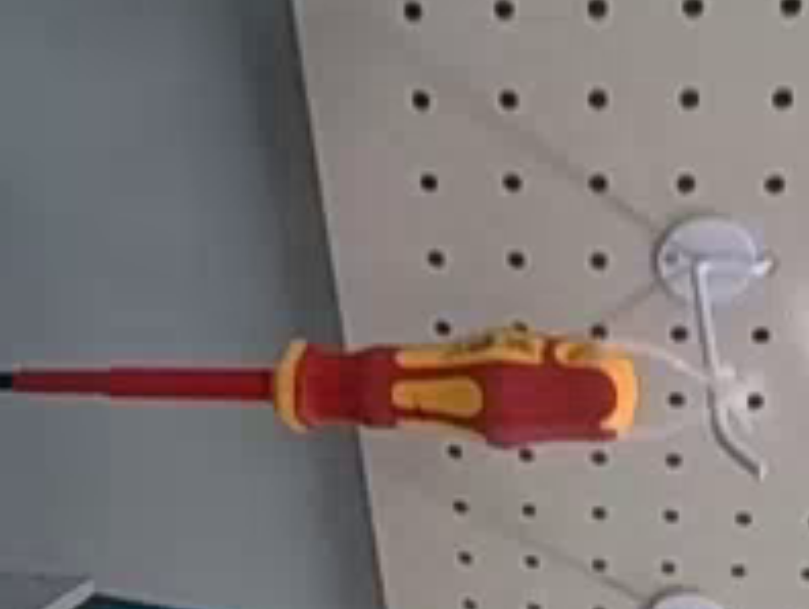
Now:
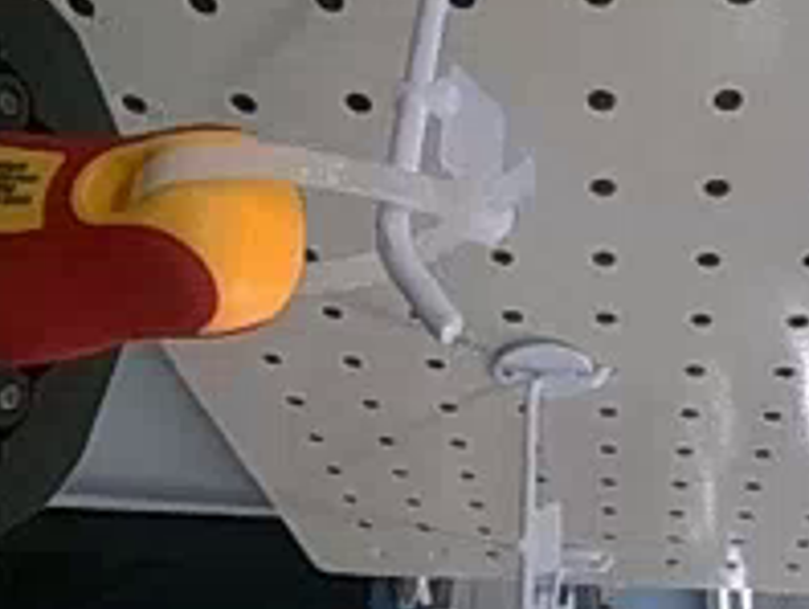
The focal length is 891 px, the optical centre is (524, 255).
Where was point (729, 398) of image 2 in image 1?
out of view
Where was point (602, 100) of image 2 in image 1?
[756, 400]
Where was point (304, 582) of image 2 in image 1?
out of view
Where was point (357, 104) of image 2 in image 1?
hidden
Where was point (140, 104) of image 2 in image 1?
hidden
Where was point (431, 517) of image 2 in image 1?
out of view
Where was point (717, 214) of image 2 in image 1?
out of view
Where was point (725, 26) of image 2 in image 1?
out of view
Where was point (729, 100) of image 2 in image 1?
out of view
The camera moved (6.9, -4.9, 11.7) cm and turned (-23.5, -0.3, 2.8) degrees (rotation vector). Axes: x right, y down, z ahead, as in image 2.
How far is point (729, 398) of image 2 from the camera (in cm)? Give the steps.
Match in image 1: out of view, so can't triangulate
Depth by eye ≈ 30.3 cm
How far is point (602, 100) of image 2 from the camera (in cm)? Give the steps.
Match in image 1: (756, 400)
Lens distortion: small
Corrected for the turn = (756, 400) rotated by (23.5, 0.3, -2.8) degrees = (764, 17)
Disparity in x = 764 − 602 = 162 px
Pixels from centre = 764 − 524 = 240 px
Depth = (focal length × move right − pixels from centre × move ahead) / disparity = (891 × 6.9 − 240 × 11.7) / 162 = (6147.9 − 2808) / 162 = 3339.9 / 162 = 20.6 cm
